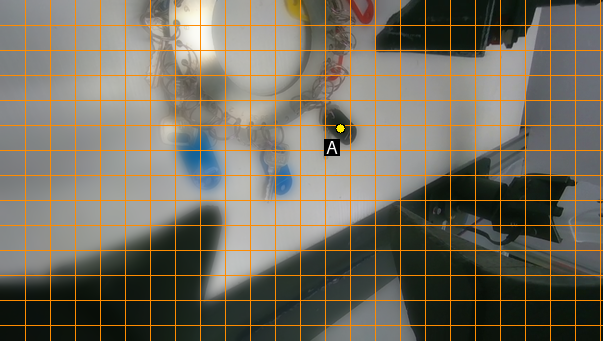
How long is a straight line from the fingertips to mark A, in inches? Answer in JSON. {"estimate_in": 6.5}
